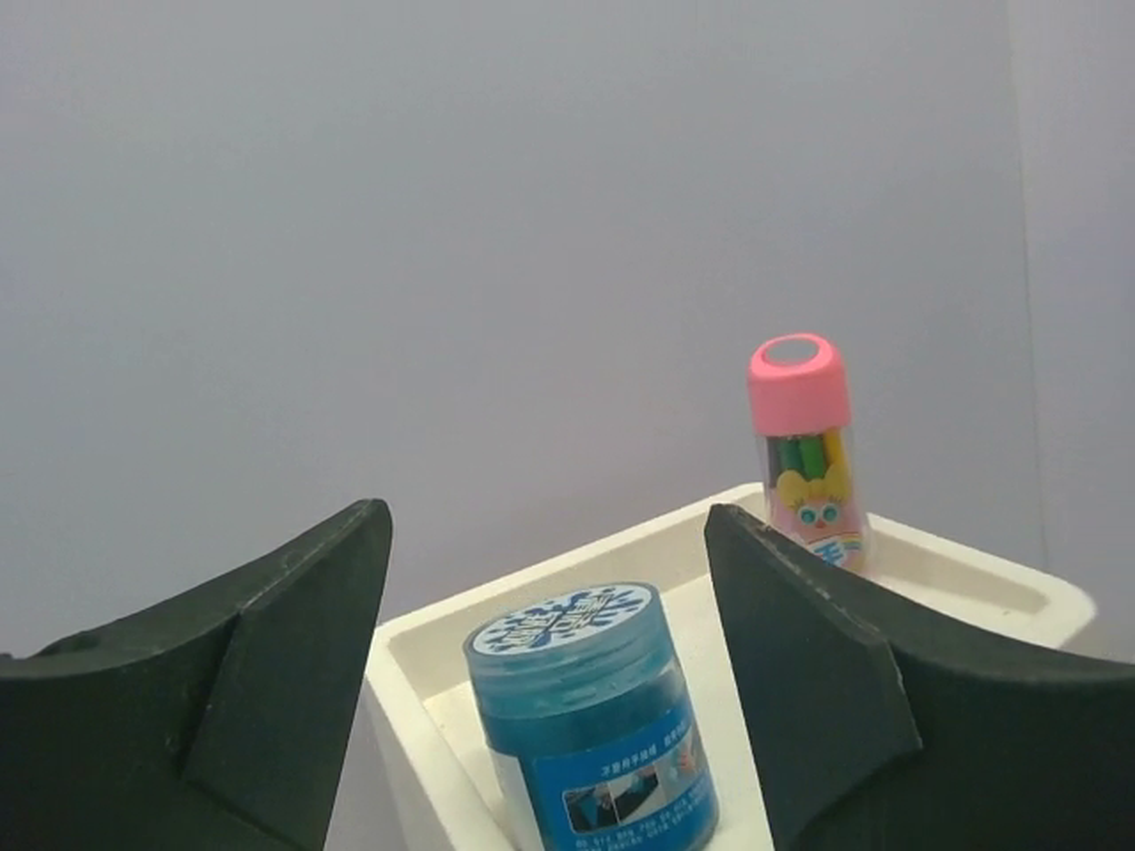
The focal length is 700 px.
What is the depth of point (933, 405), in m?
0.54
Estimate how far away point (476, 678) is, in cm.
21.1
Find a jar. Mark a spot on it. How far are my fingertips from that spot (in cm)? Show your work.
Where the fingertips would meet: pixel (547, 516), depth ≈ 14.9 cm
Jar: pixel (577, 678), depth ≈ 19.4 cm
Ahead = object depth - fingertip depth = 19.4 - 14.9 = 4.5 cm
Right of the fingertips ≈ 0.8 cm
Down from the fingertips ≈ 5.1 cm
Distance = √(ahead² + right² + down²) = √(4.5² + 0.8² + 5.1²) = 6.8 cm
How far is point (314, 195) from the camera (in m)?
0.34
